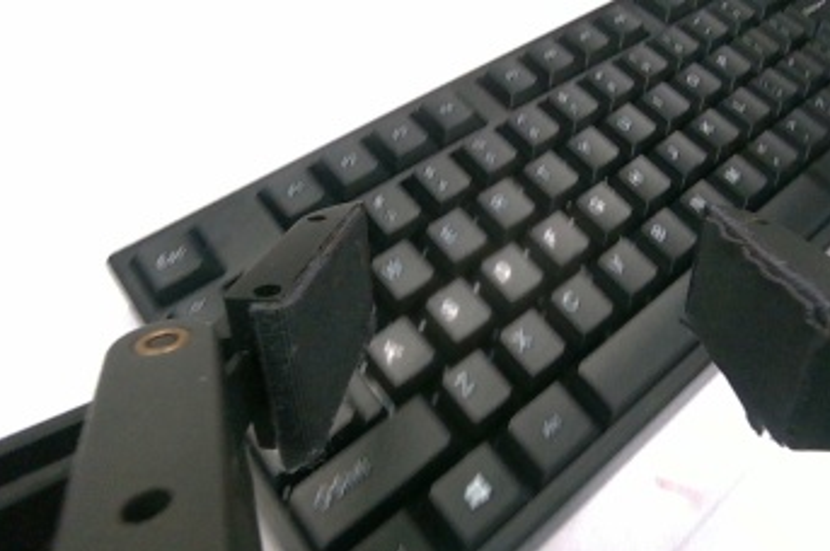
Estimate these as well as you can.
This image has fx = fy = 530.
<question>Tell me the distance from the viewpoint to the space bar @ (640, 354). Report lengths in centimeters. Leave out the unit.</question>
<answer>14.2</answer>
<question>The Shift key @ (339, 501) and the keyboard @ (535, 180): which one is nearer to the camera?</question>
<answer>Shift key</answer>
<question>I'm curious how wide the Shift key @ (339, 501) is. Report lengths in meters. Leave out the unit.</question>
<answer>0.016</answer>
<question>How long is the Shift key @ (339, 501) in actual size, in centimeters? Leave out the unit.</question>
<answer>3.6</answer>
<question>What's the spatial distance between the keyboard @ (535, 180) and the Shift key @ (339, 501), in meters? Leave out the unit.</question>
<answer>0.105</answer>
